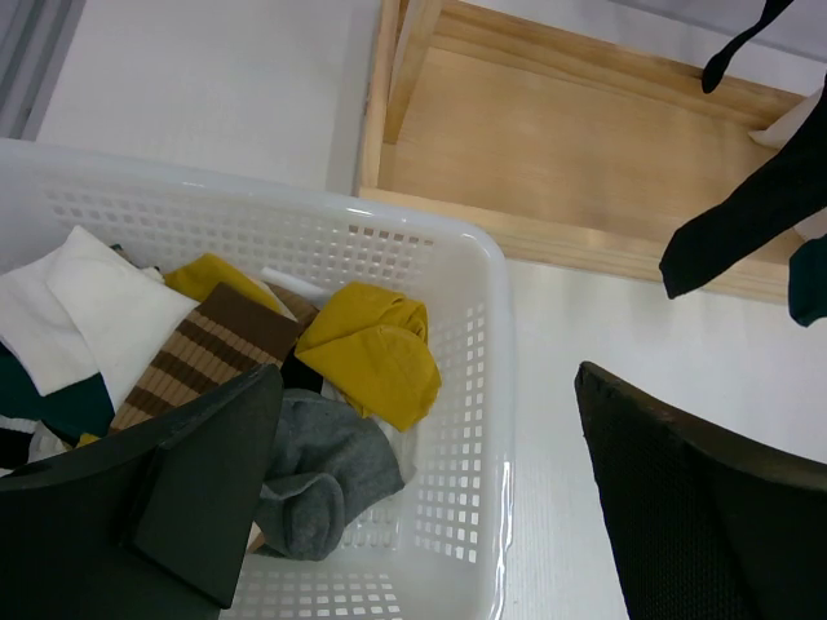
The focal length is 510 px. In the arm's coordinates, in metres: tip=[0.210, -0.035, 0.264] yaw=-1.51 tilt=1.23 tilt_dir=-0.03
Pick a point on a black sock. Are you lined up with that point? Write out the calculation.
Black sock: at (785, 190)
Where the gripper would land if lowered vertically: (347, 444)
Offset right in the image: about 0.202 m
Offset up in the image: about 0.115 m
Image right, in the arm's axes = (cos(yaw), sin(yaw)) = (cos(-1.51), sin(-1.51)) = (0.061, -0.998)
Image up, in the arm's axes = (-sin(yaw), cos(yaw)) = (0.998, 0.061)
Move = offset right * image right + offset up * image up = 0.202 * (0.061, -0.998) + 0.115 * (0.998, 0.061) = (0.127, -0.195) m
Goal = tip + move = (0.210, -0.035) + (0.127, -0.195) = (0.337, -0.230) m
Length of the move = sqrt(0.127^2 + (-0.195)^2) = 0.233 m
Lined up (within 0.02 m)? 0.233 >= 0.02, so no
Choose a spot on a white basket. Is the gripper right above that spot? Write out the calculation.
White basket: at (423, 556)
Where the gripper would land if lowered vertically: (347, 444)
Offset right in the image: about 0.054 m
Offset up in the image: about -0.072 m
Image right, in the arm's axes = (cos(yaw), sin(yaw)) = (cos(-1.51), sin(-1.51)) = (0.061, -0.998)
Image up, in the arm's axes = (-sin(yaw), cos(yaw)) = (0.998, 0.061)
Move = offset right * image right + offset up * image up = 0.054 * (0.061, -0.998) + (-0.072) * (0.998, 0.061) = (-0.069, -0.058) m
Goal = tip + move = (0.210, -0.035) + (-0.069, -0.058) = (0.141, -0.093) m
Length of the move = sqrt((-0.069)^2 + (-0.058)^2) = 0.090 m
Lined up (within 0.02 m)? 0.090 >= 0.02, so no
